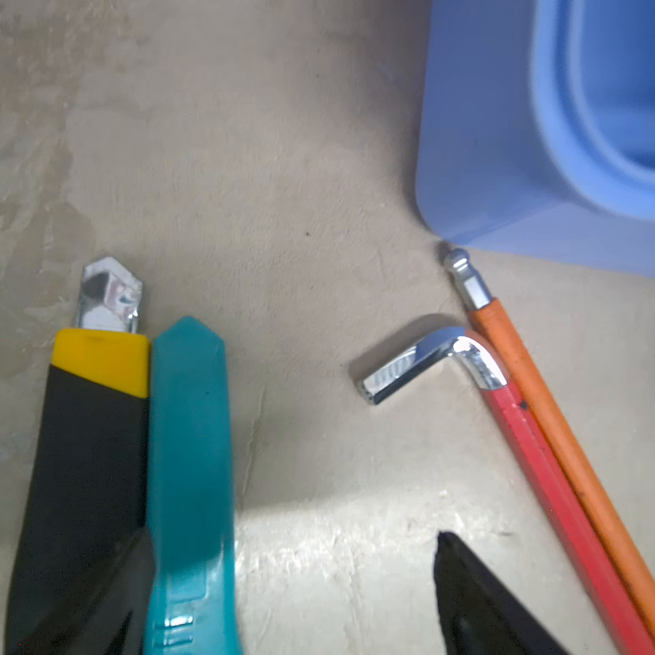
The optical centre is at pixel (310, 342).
- Please report the offset of the red hex key from the fingertips as a signed x, y, z triple in inches along the camera axes x right, y down, z forward.
= [3.8, 0.0, 1.9]
